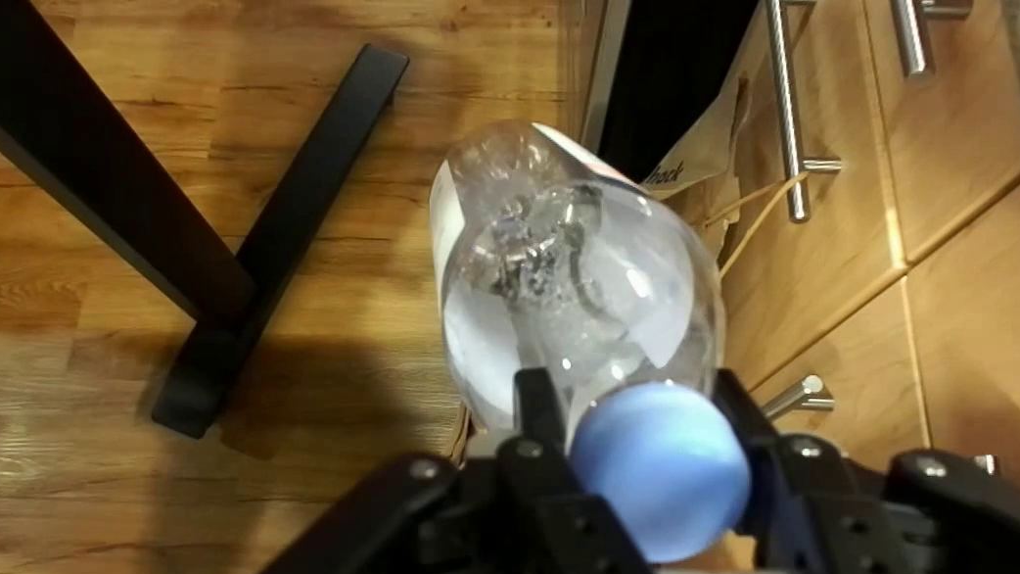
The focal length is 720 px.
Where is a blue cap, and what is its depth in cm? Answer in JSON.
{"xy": [661, 471], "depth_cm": 13.4}
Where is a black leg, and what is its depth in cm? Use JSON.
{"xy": [91, 162], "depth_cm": 59.3}
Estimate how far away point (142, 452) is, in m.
1.02
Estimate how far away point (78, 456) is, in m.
1.01
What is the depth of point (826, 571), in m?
0.09
